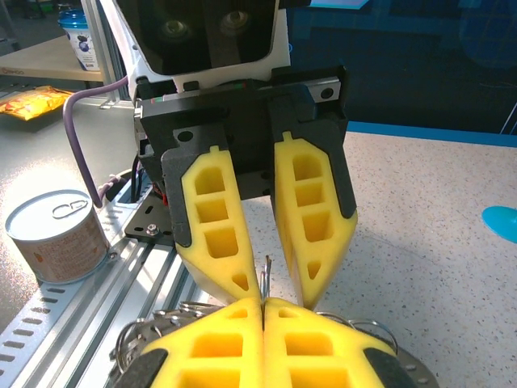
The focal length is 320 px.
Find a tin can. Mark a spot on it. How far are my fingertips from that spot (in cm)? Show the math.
Where the fingertips would meet: at (264, 314), depth ≈ 9.3 cm
Tin can: at (56, 234), depth ≈ 28.0 cm
Forward = object depth - fingertip depth = 28.0 - 9.3 = 18.7 cm
Right of the fingertips ≈ -18.2 cm
Down from the fingertips ≈ -0.1 cm
Distance = √(forward² + right² + down²) = √(18.7² + (-18.2)² + (-0.1)²) = 26.1 cm
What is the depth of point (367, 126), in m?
0.644
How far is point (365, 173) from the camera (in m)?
0.495
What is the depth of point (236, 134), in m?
0.143
